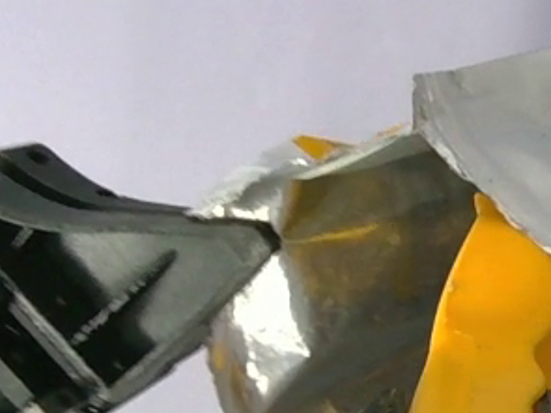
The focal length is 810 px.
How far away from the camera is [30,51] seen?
31.90 inches

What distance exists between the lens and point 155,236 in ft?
0.948

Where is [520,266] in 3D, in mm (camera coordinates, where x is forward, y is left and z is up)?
(166, -52, -12)

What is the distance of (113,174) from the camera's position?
819mm

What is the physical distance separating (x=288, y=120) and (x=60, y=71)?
0.673 ft

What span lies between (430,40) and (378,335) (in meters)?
0.624

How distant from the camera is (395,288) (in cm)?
27.8

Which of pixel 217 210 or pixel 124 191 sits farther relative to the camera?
pixel 124 191

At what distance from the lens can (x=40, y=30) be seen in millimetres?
811

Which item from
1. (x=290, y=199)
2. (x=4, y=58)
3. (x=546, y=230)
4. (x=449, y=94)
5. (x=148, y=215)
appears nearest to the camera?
(x=546, y=230)

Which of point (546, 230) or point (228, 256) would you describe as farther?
point (228, 256)

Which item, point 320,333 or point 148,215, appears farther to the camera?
point 148,215

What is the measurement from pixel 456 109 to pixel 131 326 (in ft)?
0.503

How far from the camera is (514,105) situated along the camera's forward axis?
0.202 metres

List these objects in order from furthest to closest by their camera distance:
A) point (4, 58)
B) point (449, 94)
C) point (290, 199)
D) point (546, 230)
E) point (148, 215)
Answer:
point (4, 58)
point (148, 215)
point (290, 199)
point (449, 94)
point (546, 230)

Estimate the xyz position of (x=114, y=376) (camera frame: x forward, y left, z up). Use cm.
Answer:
(29.8, 5.4, -6.0)

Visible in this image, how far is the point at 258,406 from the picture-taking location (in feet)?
0.911

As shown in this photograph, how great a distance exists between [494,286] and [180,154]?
0.677 meters

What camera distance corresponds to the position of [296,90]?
32.87 inches

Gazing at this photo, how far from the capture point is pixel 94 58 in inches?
32.10

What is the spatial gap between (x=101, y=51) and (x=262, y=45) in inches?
5.67

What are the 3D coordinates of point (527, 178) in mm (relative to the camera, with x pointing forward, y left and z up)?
(181, -57, 7)

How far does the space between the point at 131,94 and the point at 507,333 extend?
701 millimetres
